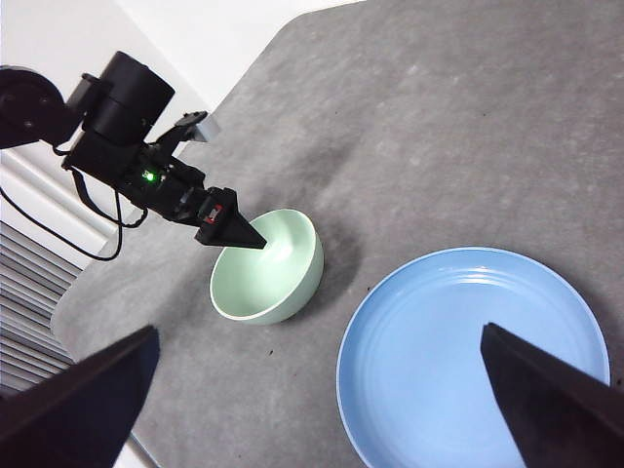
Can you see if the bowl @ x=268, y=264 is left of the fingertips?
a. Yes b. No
a. Yes
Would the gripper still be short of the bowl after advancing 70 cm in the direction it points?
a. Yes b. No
b. No
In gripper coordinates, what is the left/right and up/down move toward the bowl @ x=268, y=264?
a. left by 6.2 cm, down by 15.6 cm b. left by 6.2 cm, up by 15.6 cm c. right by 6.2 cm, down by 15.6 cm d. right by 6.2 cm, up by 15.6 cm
a. left by 6.2 cm, down by 15.6 cm
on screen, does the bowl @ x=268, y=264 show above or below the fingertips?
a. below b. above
b. above
